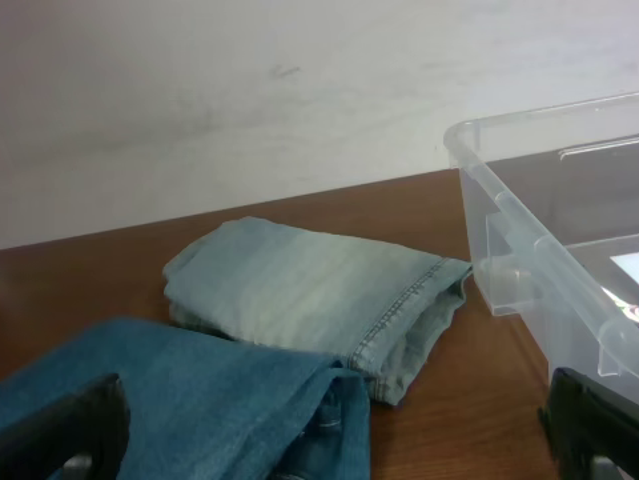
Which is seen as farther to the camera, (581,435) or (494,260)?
(494,260)

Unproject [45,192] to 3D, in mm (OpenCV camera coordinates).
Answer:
(-401, -69, 650)

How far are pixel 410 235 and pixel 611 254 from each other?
19.7 centimetres

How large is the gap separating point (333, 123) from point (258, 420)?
452mm

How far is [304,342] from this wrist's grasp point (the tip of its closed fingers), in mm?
223

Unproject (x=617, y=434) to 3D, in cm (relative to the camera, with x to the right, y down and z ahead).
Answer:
(5.0, 3.3, 7.0)

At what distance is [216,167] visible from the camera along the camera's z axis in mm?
628

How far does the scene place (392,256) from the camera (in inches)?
14.85

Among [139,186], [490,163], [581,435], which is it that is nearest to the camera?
[581,435]

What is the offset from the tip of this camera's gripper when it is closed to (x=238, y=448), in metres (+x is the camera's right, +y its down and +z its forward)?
(-0.044, 0.070, 0.122)

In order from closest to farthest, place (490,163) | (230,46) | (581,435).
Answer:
(581,435), (490,163), (230,46)

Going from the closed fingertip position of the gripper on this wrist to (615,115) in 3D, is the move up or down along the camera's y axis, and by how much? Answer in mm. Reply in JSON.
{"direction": "up", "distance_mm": 135}

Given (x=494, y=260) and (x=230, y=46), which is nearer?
(x=494, y=260)

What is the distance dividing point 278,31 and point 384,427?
18.56 inches

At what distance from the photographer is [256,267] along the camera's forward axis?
39.1 cm

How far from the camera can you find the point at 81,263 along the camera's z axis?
1.948ft

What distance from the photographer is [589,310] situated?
0.155 metres

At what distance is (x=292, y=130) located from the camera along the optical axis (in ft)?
1.970

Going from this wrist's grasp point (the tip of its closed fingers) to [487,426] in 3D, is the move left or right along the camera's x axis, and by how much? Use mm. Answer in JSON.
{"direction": "right", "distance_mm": 102}

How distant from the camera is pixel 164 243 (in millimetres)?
597

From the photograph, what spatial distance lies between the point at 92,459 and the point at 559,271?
0.173 m

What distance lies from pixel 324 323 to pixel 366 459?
101 millimetres

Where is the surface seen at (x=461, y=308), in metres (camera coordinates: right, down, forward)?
(0.122, 0.059, 0.364)

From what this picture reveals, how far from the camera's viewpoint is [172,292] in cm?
38.1

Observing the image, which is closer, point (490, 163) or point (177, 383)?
point (177, 383)

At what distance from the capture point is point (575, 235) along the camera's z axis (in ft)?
1.276
